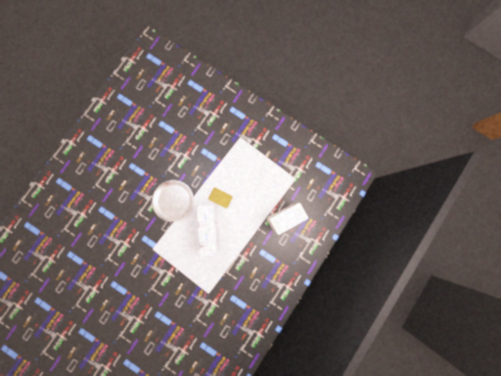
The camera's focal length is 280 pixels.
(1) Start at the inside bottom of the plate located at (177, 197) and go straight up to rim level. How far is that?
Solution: about 1.0 centimeters
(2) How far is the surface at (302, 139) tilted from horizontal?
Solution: about 0 degrees
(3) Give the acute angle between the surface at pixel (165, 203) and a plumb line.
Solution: about 90 degrees
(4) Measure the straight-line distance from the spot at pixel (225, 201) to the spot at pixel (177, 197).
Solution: about 19.2 centimeters
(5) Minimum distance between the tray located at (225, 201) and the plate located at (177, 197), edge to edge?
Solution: about 5.7 centimeters
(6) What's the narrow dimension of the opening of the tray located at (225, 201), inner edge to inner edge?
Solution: about 4.9 centimeters
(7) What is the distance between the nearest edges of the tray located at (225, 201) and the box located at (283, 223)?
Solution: about 15.6 centimeters
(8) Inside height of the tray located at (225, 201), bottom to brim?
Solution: about 0.8 centimeters
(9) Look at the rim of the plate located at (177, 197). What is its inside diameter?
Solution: about 15.8 centimeters
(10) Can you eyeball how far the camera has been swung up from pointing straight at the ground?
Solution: about 5 degrees
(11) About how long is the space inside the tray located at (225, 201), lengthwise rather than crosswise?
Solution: about 7.8 centimeters
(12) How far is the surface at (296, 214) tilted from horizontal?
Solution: about 0 degrees
